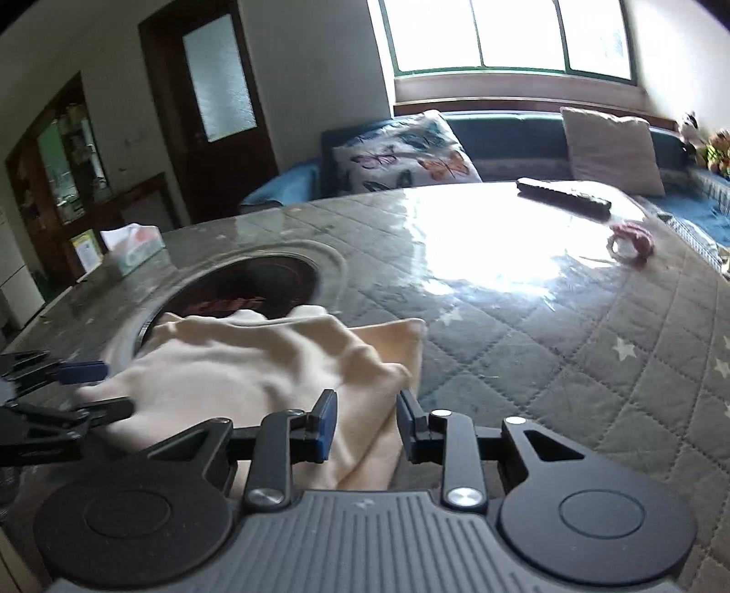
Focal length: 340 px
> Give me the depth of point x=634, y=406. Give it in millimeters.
The depth is 155 millimeters.
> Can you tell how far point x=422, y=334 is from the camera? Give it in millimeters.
The camera is 223 millimeters from point x=422, y=334.
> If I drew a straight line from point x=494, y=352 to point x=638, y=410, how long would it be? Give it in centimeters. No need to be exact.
It's about 11 centimeters.
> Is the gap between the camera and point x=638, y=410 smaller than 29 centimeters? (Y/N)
Y
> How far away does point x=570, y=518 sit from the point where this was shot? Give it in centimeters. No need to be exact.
Roughly 4 centimeters from the viewpoint.
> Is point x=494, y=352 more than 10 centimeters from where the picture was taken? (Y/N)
Y
